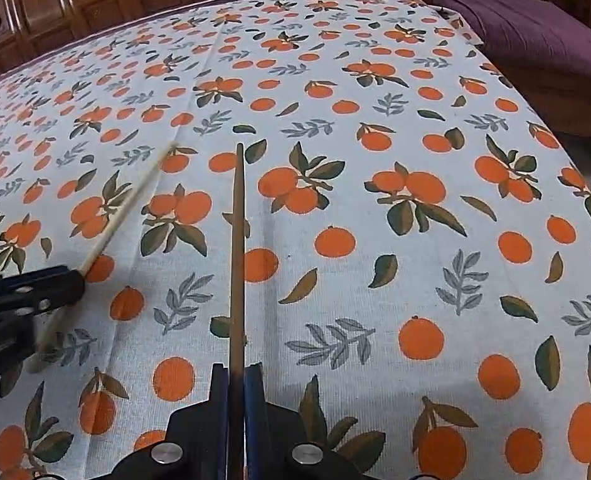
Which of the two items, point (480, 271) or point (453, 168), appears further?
point (453, 168)

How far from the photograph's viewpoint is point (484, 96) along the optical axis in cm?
28.8

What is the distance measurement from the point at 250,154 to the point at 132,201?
0.09 meters

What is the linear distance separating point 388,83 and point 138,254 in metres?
0.24

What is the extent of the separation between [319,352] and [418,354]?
0.04m

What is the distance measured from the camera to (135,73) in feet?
1.33

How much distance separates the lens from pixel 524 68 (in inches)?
25.35

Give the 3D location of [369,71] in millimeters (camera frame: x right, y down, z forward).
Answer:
(71, -154, 327)

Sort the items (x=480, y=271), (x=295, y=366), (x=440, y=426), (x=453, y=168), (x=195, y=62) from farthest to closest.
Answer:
(x=195, y=62) → (x=453, y=168) → (x=480, y=271) → (x=295, y=366) → (x=440, y=426)

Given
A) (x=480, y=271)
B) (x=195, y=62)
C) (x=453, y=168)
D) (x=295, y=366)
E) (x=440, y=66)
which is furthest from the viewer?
(x=195, y=62)

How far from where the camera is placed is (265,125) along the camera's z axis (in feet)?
0.92

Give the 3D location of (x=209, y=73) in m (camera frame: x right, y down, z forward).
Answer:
(-0.082, -0.174, 0.365)

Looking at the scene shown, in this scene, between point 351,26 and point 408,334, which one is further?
point 351,26

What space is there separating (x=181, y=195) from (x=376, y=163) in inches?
4.95

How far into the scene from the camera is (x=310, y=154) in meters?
0.25

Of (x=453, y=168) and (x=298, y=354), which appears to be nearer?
(x=298, y=354)

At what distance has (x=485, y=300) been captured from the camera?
0.17 metres

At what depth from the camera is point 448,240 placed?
0.638 ft

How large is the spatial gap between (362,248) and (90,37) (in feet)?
4.36

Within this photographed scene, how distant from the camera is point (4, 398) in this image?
0.15m

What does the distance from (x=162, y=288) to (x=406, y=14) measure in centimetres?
47.0

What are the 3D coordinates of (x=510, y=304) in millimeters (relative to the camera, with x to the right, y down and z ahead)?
(106, 28, 166)

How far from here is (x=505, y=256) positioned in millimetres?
184
